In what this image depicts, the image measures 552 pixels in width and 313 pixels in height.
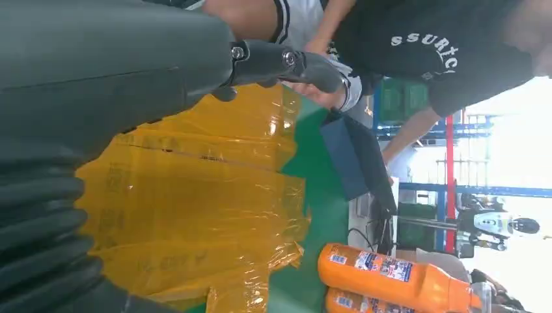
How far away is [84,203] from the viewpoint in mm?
232

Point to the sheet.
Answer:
(194, 201)

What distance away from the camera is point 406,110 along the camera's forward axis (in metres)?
2.12

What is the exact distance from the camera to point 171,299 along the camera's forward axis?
0.981ft

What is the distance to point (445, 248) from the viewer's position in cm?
183.2

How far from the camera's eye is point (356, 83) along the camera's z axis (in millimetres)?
851

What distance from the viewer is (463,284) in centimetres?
44.4
